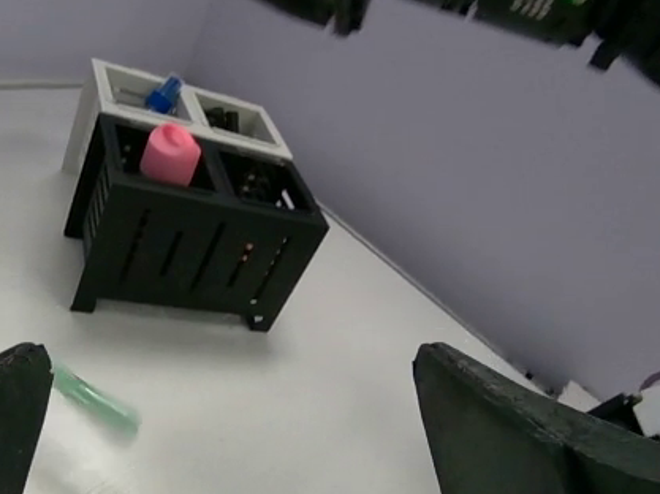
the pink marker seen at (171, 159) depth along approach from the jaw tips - 11.4 in
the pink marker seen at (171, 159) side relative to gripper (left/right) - left
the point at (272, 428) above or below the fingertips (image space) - below
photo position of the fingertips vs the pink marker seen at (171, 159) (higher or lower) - lower
